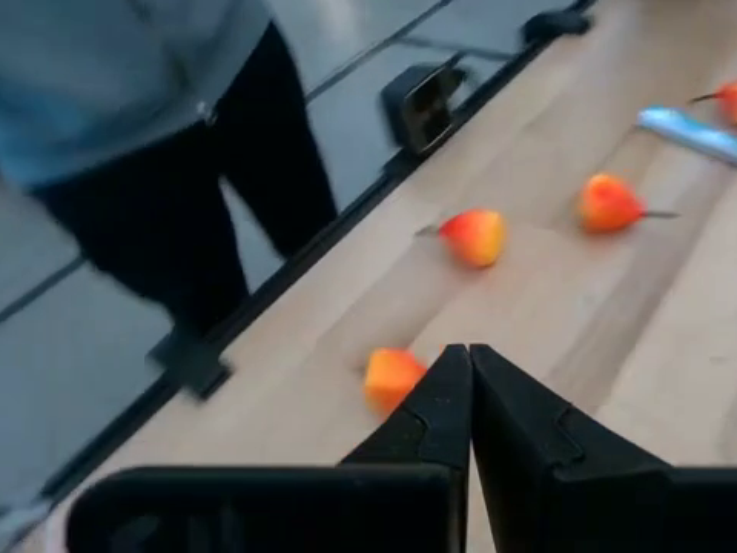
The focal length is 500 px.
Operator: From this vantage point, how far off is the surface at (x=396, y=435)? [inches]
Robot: approximately 2.6 inches
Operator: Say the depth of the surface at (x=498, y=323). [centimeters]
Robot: approximately 24.8 centimeters
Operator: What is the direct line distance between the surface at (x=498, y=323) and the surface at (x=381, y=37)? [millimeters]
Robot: approximately 2671 millimeters
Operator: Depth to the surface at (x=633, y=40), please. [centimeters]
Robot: approximately 38.7 centimeters
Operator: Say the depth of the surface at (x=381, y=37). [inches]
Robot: approximately 102.2 inches
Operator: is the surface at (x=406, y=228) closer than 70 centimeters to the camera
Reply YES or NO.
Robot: YES
